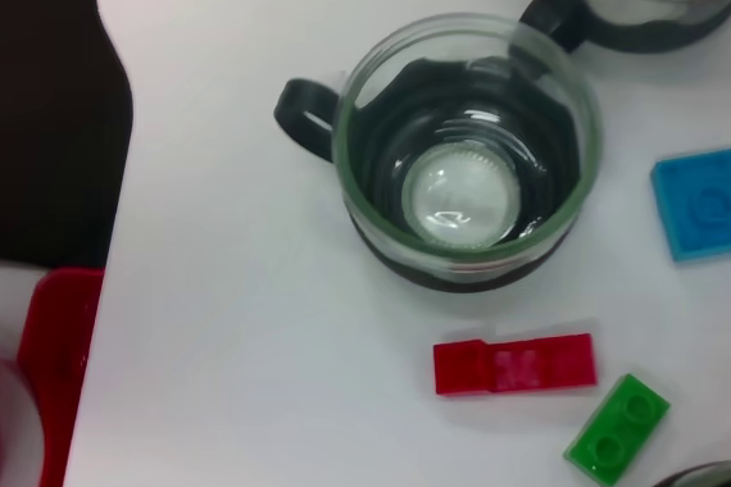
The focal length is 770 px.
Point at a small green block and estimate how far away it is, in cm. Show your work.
Pixel: (625, 419)
Edge pixels: (586, 473), (648, 388)
Span in the image = √((648 - 586)² + (473 - 388)²) = 105 px
Real span ≈ 3.3 cm
Distance from the camera = focal length · real span / span in the image = 770 · 3.3 / 105 = 24.2 cm
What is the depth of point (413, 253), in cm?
21.6
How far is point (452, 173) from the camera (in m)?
0.270
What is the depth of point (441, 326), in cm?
25.6
